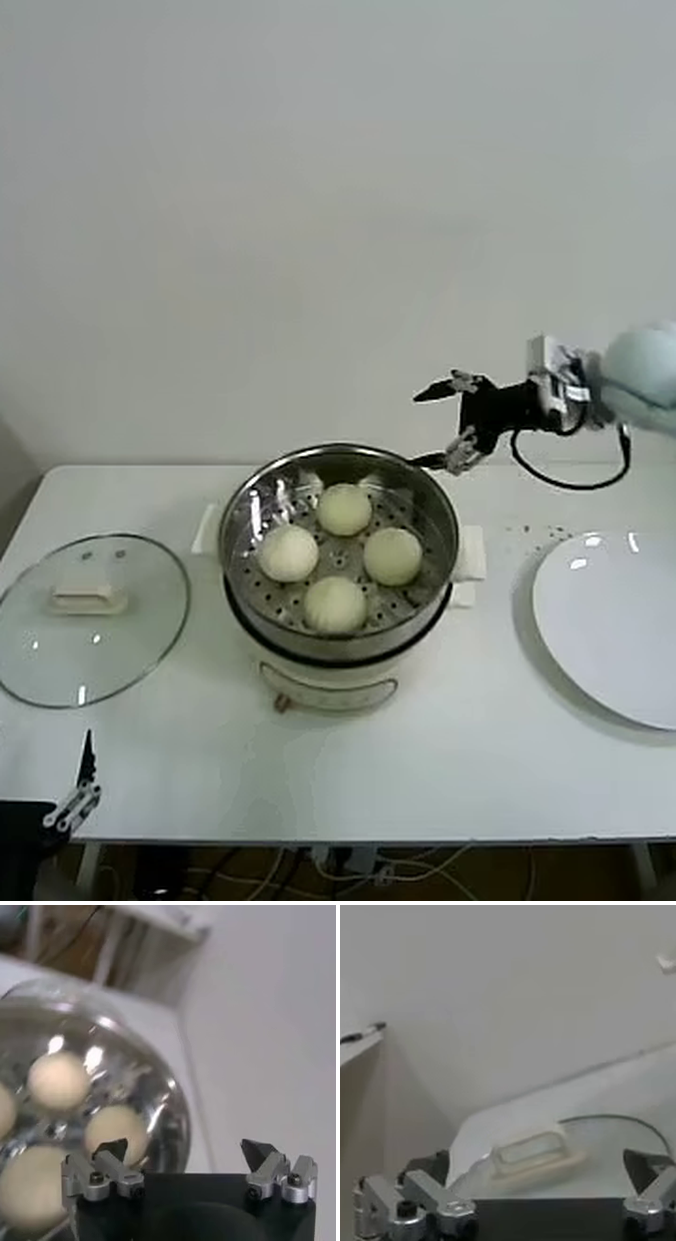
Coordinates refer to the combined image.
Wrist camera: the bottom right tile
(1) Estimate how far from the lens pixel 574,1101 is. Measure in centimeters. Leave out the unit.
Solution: 67.5
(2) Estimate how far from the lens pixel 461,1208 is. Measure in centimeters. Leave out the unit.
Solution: 16.2
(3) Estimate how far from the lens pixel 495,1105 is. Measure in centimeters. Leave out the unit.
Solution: 81.2
